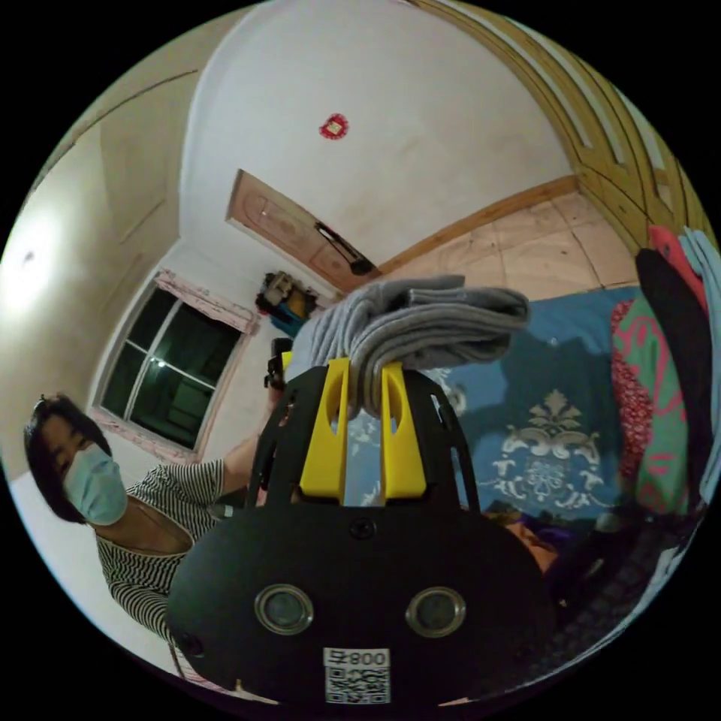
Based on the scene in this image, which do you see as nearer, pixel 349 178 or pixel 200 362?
pixel 349 178

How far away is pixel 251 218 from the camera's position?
6.870ft

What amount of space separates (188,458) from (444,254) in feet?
14.65

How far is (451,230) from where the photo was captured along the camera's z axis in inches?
71.85

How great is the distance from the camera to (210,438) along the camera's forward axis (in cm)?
268.7

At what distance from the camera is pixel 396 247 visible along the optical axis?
2.24 metres

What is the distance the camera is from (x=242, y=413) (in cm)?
305.6

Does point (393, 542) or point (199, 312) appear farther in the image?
point (199, 312)

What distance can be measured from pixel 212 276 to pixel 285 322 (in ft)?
5.14

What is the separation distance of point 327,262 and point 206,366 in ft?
8.53

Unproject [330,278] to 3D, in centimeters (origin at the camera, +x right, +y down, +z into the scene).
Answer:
(-48.7, -135.1, 301.5)

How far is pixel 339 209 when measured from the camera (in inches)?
74.78

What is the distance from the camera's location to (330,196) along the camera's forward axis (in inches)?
68.82

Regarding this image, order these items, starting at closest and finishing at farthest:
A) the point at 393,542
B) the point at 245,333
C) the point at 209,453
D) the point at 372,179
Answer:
1. the point at 393,542
2. the point at 372,179
3. the point at 209,453
4. the point at 245,333

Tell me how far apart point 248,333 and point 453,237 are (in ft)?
10.83

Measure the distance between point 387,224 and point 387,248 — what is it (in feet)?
1.08

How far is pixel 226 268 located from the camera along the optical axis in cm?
301.1

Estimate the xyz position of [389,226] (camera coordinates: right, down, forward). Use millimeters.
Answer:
(291, -1538, 1997)

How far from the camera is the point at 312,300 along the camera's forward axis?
333.6 cm

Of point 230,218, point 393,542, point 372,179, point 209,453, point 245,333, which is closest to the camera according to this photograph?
point 393,542

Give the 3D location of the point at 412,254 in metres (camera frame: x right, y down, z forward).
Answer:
(0.599, -1.353, 2.276)

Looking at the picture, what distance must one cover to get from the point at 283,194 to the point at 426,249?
175.0 cm

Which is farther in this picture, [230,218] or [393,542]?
[230,218]
